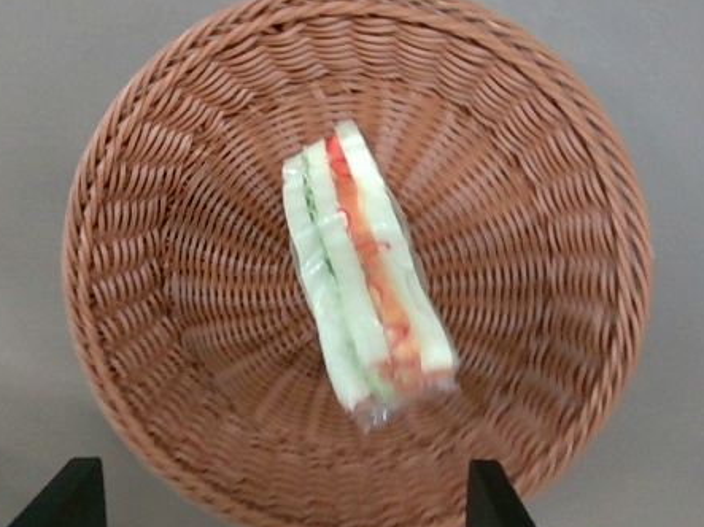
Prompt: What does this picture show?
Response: A wrapped sandwich lies in a round, brown woven basket on a grey surface.

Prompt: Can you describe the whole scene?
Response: A round, brown wicker basket sits on a plain grey surface, seen from above. Inside it is a single sandwich in clear wrapping, with white bread and red, orange and green fillings. Two black gripper fingers are visible at the bottom edge of the photo.

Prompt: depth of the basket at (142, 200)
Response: 331 millimetres

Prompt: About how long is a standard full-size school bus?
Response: About 12 metres (40 feet)

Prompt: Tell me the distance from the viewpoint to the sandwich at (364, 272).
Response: 257 millimetres

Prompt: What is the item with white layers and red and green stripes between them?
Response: A wrapped sandwich

